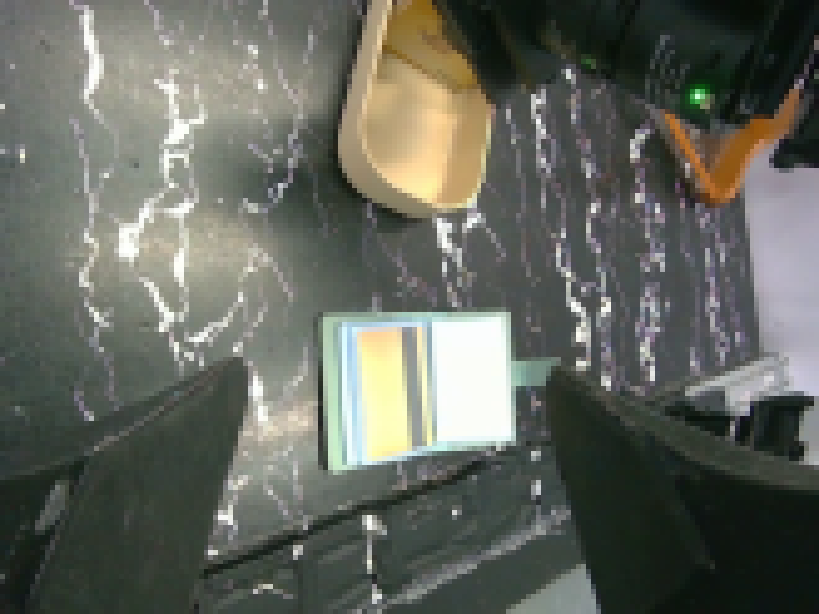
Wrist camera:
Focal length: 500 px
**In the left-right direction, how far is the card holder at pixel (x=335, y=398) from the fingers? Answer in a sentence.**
That's 4.1cm to the left.

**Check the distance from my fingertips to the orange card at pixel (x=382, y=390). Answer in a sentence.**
That's about 19.6cm.

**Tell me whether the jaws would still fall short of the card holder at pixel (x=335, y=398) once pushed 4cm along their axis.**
Yes

